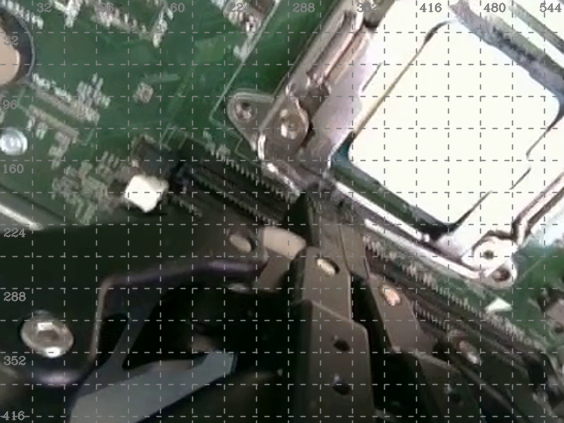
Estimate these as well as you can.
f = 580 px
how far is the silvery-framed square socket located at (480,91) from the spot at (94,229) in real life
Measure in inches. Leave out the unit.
3.9
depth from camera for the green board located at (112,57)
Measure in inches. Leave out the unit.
6.1
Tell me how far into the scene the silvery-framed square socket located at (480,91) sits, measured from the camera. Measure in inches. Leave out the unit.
5.7
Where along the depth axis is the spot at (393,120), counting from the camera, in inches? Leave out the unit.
5.9
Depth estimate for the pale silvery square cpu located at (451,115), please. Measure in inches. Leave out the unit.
5.8
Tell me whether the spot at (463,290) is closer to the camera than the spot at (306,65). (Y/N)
N
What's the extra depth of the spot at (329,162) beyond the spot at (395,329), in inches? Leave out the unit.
1.9
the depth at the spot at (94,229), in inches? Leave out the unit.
3.7
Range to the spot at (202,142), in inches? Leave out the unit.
6.5
